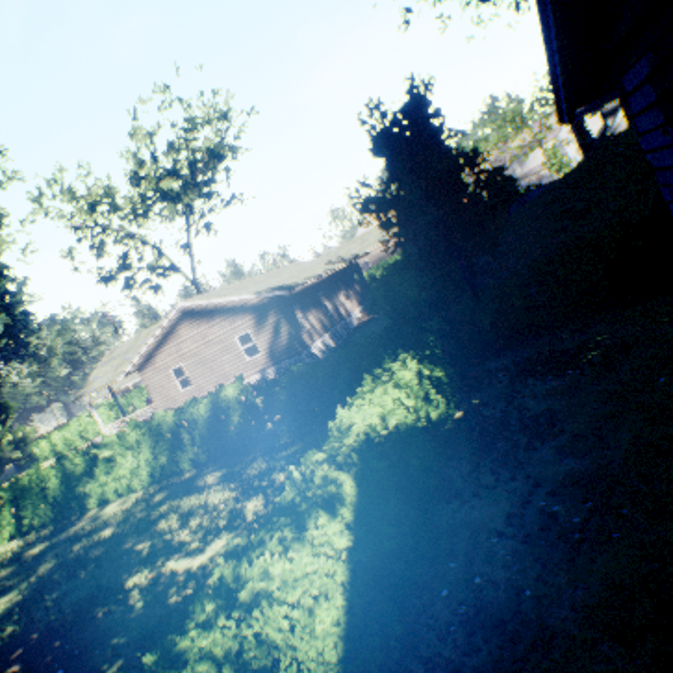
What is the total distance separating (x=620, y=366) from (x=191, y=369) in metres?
26.5

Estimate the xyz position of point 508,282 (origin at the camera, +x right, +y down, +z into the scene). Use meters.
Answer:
(4.53, -1.40, 16.90)

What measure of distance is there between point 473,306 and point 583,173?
65.6 feet

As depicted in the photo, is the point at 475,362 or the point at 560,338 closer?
the point at 560,338

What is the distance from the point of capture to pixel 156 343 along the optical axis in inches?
1371

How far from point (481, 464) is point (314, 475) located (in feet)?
12.2

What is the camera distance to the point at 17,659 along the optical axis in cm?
1082

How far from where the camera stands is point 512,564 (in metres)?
7.19

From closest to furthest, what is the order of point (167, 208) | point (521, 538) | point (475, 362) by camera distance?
point (521, 538), point (475, 362), point (167, 208)

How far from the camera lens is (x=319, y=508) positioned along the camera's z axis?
6.53 meters

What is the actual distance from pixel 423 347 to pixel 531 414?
292 cm

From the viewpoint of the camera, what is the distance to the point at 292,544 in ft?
18.4

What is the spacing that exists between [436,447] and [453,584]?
4.24m

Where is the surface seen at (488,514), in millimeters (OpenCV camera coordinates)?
(2085, 2510, 8598)

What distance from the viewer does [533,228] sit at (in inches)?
1208

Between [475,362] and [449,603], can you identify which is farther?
[475,362]

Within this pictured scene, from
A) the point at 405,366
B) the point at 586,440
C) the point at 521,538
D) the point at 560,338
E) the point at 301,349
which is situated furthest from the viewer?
the point at 301,349

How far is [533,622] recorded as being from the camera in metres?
6.09

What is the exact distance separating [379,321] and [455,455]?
27.4 meters

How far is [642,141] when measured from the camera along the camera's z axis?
26.7ft

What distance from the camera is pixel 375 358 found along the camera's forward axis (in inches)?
722

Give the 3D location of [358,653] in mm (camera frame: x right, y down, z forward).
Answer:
(197, 2979, 5519)
